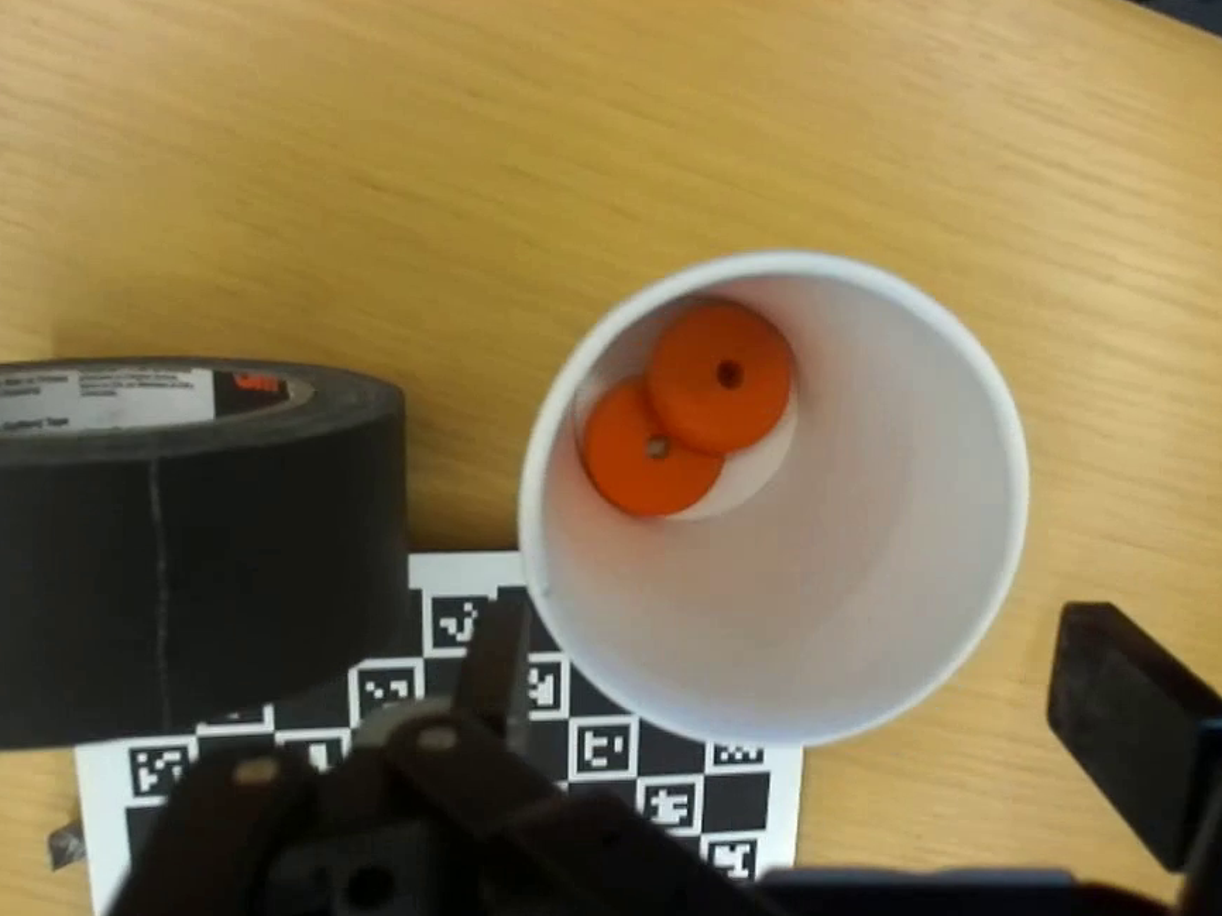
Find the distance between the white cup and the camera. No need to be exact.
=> 21 cm
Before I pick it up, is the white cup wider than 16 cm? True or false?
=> false
